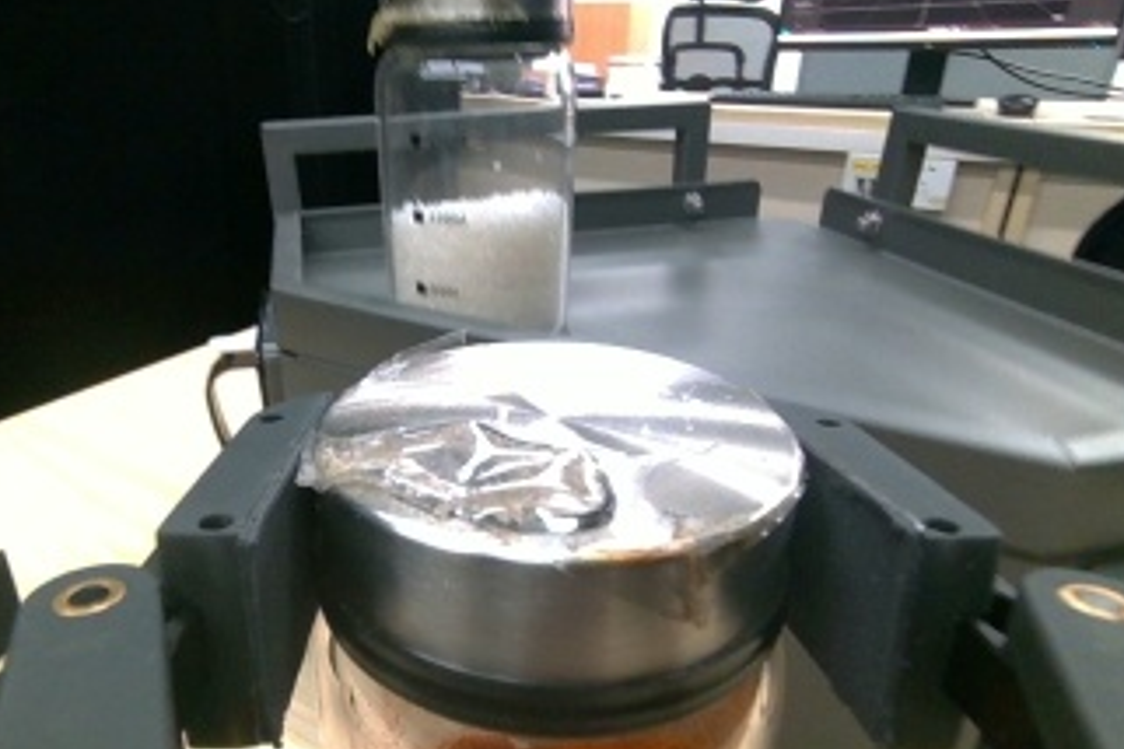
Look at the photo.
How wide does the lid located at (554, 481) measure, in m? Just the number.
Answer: 0.050
